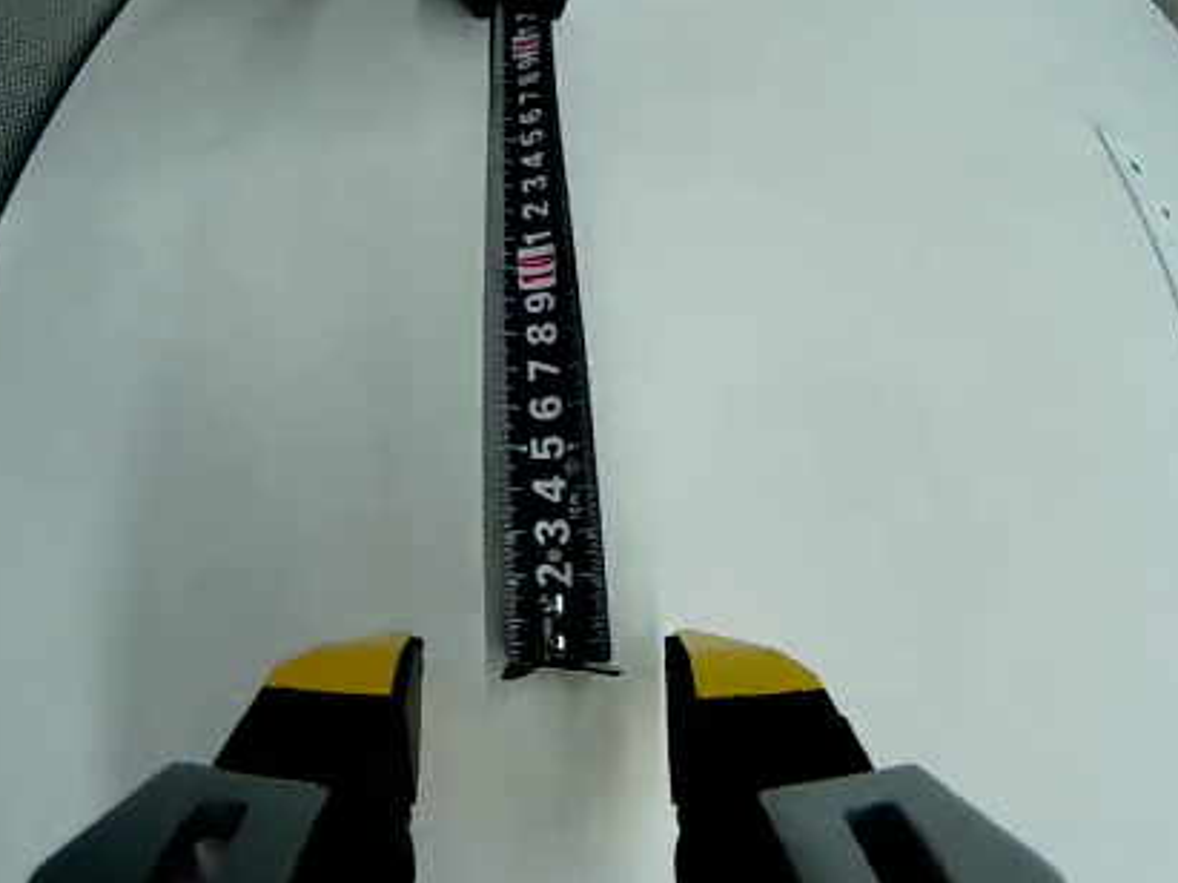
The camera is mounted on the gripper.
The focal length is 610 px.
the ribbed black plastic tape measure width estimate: 2.2 cm.
